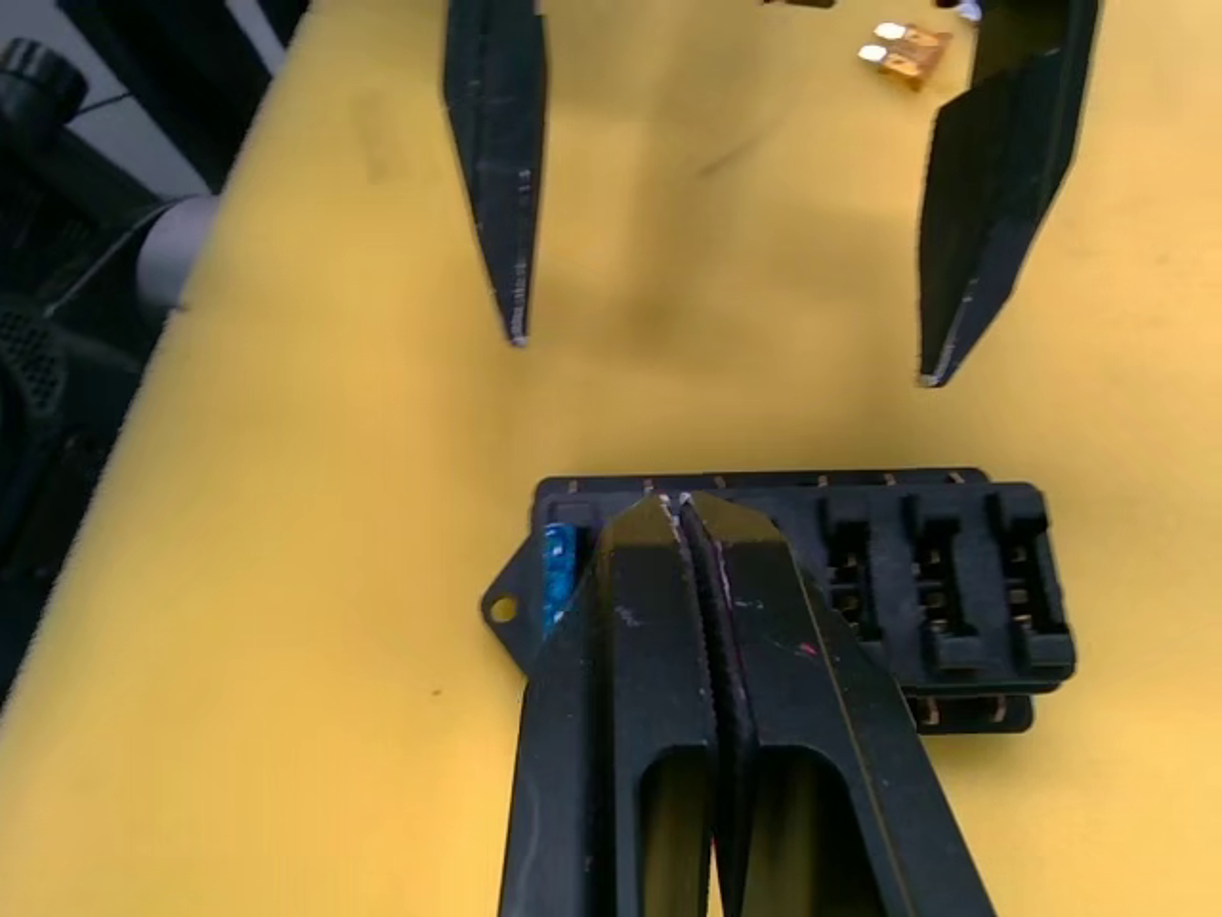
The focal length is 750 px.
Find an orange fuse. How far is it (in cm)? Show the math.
Location: (902, 52)
Opposite edges: (872, 31), (936, 63)
Apparent span = √((936 - 872)² + (63 - 31)²) = 72 px
Physical span ≈ 1.9 cm
Distance = focal length × physical span / apparent span = 750 × 1.9 / 72 = 19.8 cm
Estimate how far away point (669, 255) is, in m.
0.176
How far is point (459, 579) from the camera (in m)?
0.150
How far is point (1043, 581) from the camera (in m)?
0.123
